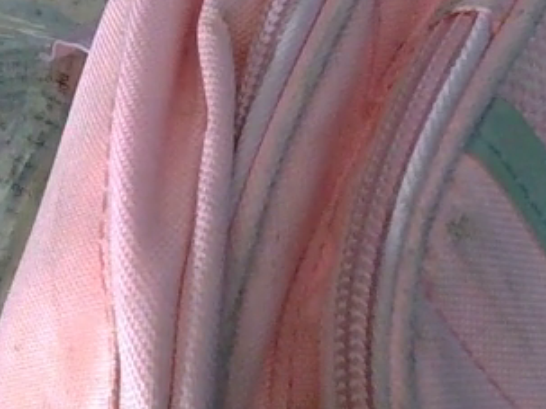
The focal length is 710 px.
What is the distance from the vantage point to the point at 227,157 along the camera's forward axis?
0.092 metres

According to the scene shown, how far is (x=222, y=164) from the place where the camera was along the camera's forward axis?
91mm

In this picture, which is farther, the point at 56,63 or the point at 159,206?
the point at 56,63

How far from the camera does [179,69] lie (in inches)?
3.86

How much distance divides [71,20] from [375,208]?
23.5 centimetres

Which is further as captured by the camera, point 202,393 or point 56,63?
point 56,63

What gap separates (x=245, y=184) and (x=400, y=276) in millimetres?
26

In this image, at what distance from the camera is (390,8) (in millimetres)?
115

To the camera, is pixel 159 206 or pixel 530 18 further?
pixel 530 18

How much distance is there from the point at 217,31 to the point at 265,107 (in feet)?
0.039

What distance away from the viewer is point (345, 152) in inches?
4.36

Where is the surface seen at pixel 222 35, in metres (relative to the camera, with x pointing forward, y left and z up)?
(0.096, 0.007, 0.023)

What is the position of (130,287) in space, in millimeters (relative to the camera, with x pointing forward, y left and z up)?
(84, 17, -10)

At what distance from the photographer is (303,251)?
106mm

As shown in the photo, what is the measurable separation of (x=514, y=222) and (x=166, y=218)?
0.058 metres

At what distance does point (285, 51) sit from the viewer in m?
0.100

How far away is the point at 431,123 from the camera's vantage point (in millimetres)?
108

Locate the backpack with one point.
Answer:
(375, 170)
